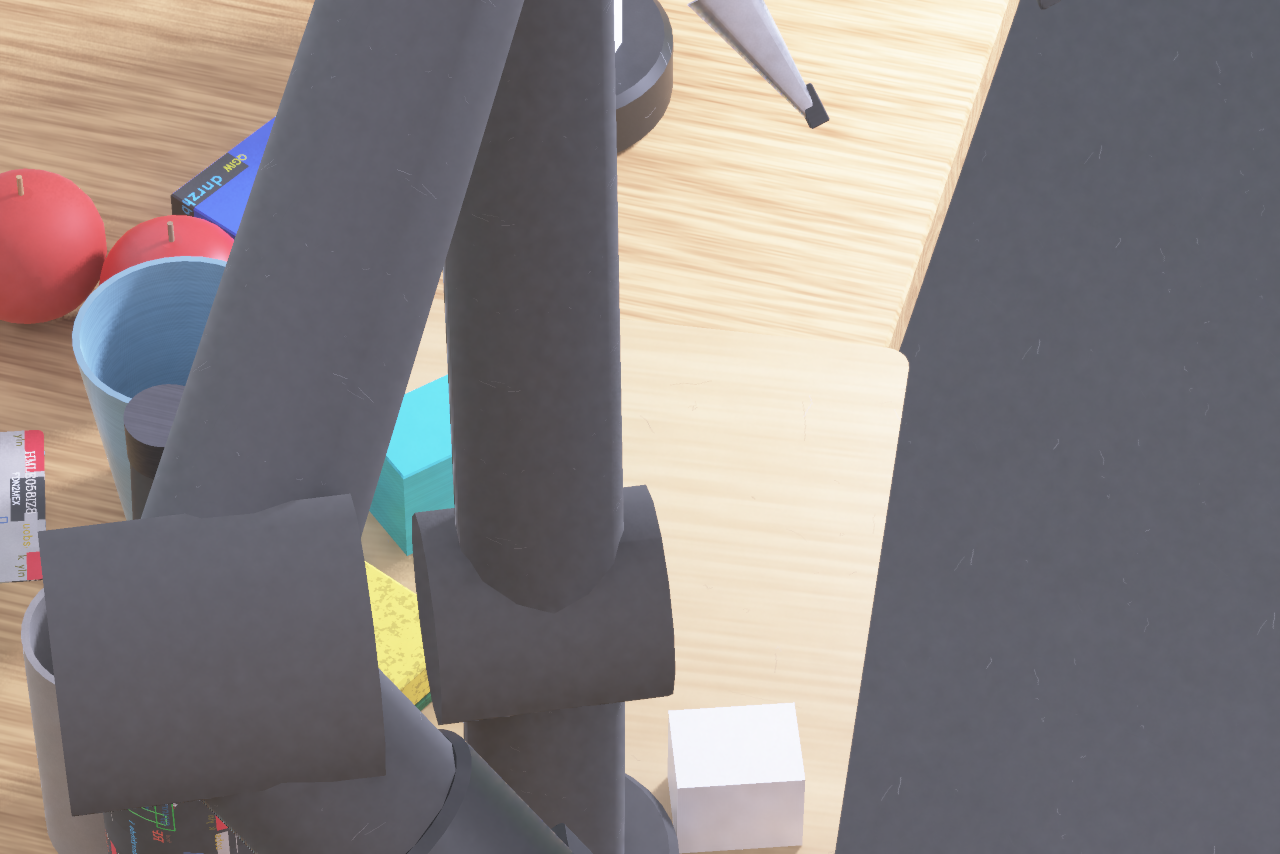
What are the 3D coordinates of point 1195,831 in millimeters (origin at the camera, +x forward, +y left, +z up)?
(3089, -352, -256)

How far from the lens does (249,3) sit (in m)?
2.276

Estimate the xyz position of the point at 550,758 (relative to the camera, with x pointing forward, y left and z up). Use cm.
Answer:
(179.9, 3.3, -12.2)

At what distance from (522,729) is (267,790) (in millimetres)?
474

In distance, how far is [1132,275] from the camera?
343.2cm

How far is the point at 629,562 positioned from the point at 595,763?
10.0 cm

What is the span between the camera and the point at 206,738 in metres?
1.296

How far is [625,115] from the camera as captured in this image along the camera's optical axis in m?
2.188

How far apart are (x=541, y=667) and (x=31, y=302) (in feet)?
1.436

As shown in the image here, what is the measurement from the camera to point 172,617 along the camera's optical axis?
1291mm

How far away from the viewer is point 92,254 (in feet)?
6.903

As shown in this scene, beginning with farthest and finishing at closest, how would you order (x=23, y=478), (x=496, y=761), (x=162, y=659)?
(x=23, y=478)
(x=496, y=761)
(x=162, y=659)

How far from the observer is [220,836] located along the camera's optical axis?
1.789 metres

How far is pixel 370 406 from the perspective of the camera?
1.357 metres

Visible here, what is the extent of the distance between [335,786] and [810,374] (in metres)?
0.815

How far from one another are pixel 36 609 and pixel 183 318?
20.5cm

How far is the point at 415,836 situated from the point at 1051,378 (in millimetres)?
2062

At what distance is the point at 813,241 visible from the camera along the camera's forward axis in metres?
2.169

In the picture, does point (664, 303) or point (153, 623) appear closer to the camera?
point (153, 623)

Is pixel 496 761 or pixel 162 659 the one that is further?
pixel 496 761

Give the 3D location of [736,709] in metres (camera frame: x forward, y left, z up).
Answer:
(1.928, -0.038, -0.112)

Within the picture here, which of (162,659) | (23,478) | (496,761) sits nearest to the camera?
(162,659)

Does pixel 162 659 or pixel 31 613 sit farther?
pixel 31 613
